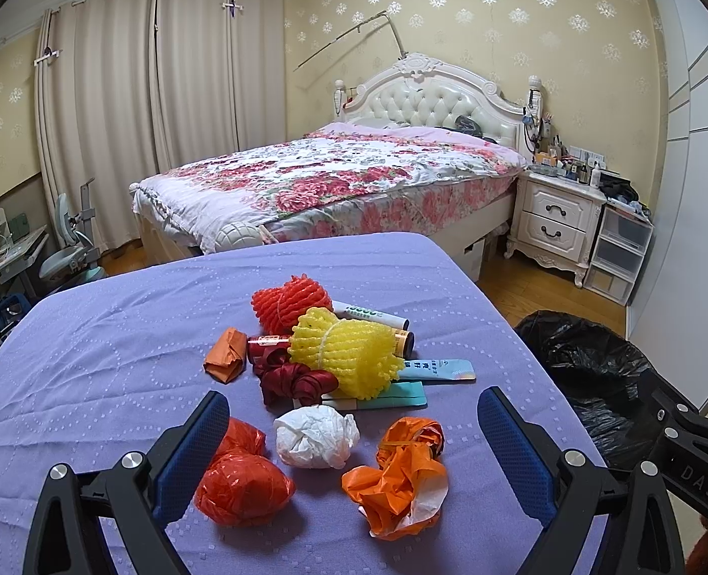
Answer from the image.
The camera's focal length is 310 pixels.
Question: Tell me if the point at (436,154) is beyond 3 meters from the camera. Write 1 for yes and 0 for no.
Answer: 0

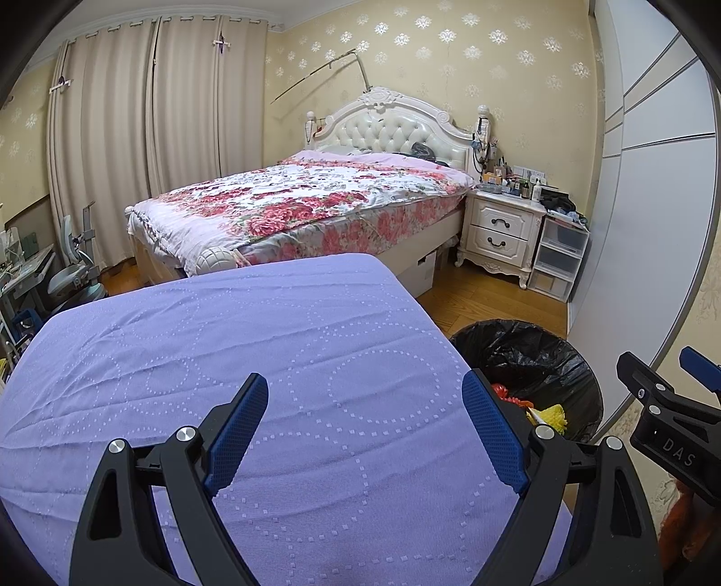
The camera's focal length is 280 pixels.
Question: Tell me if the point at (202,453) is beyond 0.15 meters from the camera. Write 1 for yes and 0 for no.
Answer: 0

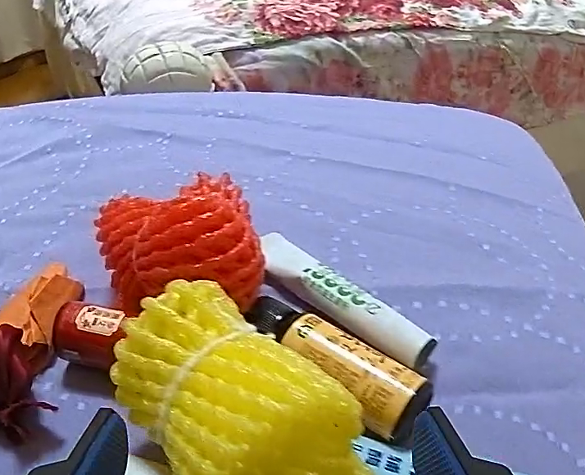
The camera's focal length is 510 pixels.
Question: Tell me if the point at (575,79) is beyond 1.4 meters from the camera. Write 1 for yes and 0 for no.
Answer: 0

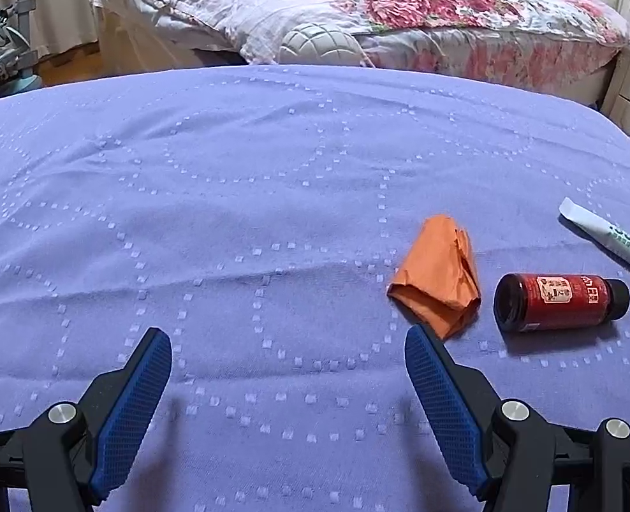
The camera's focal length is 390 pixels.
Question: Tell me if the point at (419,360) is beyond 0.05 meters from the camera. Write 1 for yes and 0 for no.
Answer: 1

